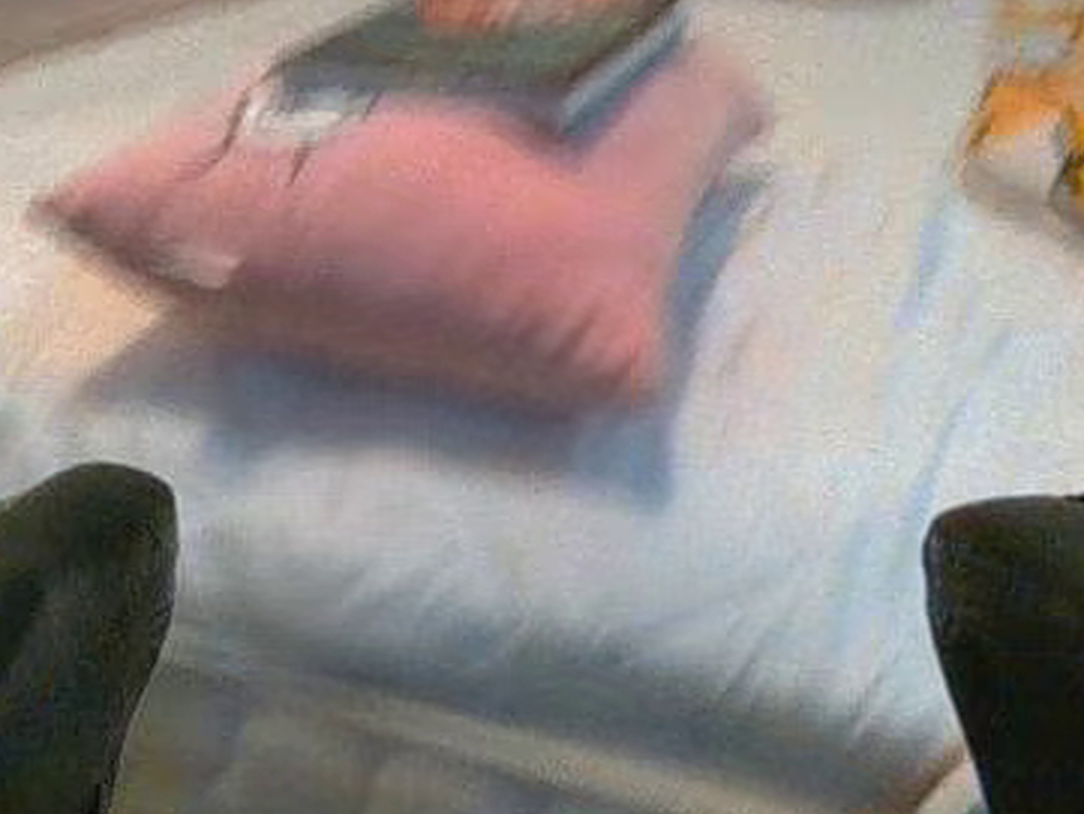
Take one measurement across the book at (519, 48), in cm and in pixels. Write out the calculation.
Physical size ≈ 16.6 cm
Opposite edges: (318, 40), (666, 54)
Apparent size = √((666 − 318)² + (54 − 40)²) = 348 px
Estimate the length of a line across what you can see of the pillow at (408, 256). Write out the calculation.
Physical size ≈ 12.0 cm
Opposite edges: (393, 96), (420, 380)
Apparent size = √((420 − 393)² + (380 − 96)²) = 285 px
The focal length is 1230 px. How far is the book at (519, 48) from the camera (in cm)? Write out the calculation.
Depth = focal length × physical size / apparent size = 1230 × 16.6 / 348 = 58.7 cm
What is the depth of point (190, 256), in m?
0.498
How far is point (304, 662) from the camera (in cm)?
47.5
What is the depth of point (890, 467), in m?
0.470
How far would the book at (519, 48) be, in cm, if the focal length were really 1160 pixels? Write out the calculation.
Depth = focal length × physical size / apparent size = 1160 × 16.6 / 348 = 55.3 cm
